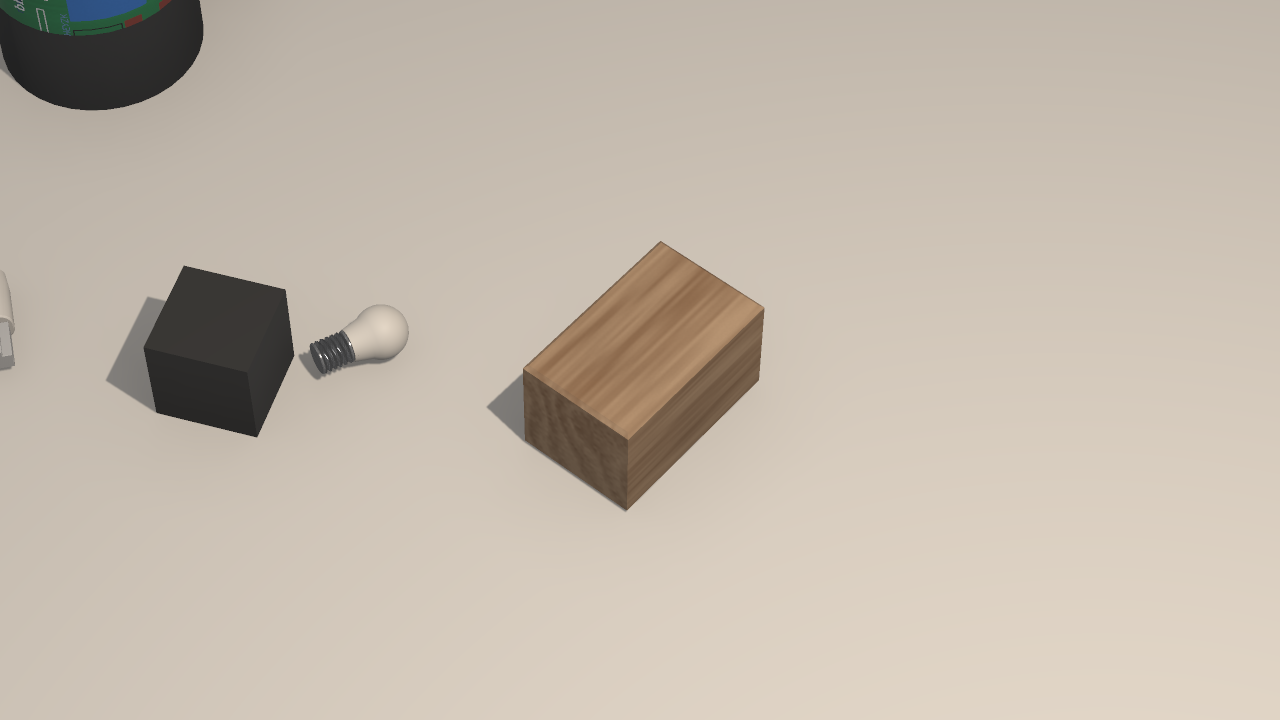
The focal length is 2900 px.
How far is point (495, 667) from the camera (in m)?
0.933
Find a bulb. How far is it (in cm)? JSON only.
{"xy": [363, 339], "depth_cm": 99.4}
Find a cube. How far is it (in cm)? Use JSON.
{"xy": [219, 351], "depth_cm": 96.3}
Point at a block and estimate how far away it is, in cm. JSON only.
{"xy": [642, 374], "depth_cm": 95.1}
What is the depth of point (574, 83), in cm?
108.8
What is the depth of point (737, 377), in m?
0.985
